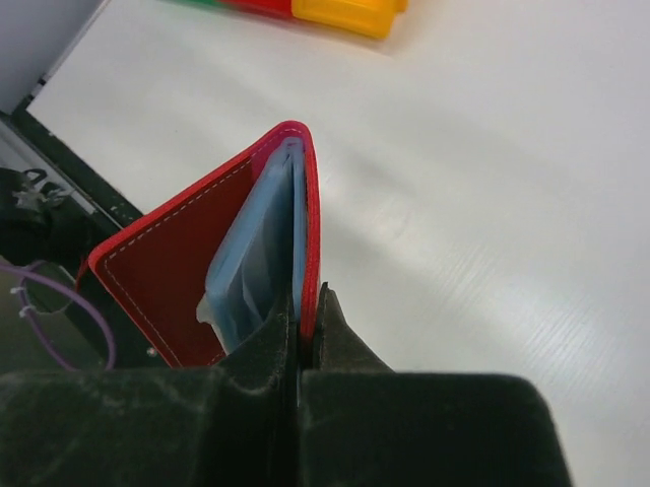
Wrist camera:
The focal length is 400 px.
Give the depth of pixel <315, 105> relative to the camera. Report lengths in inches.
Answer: 19in
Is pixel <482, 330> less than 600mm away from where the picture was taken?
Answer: yes
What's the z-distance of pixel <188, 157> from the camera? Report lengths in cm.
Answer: 50cm
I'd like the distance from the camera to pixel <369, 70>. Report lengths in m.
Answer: 0.46m
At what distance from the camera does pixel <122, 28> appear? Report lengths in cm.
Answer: 57cm
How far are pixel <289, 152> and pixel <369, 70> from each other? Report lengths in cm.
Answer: 37cm
